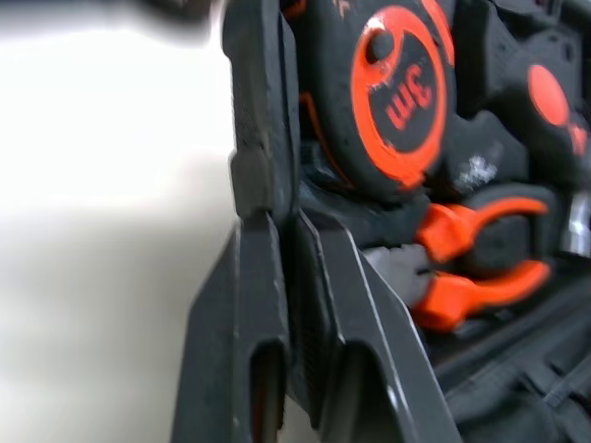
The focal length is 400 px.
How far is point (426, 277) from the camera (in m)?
0.12
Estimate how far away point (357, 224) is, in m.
0.11
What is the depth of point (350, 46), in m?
0.09
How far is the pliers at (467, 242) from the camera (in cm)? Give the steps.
Real span ≈ 3.8 cm
Edge pixels: (450, 204), (496, 306)
Span in the image = √((496 - 450)² + (306 - 204)²) = 112 px
Depth = focal length × real span / span in the image = 400 × 3.8 / 112 = 13.6 cm
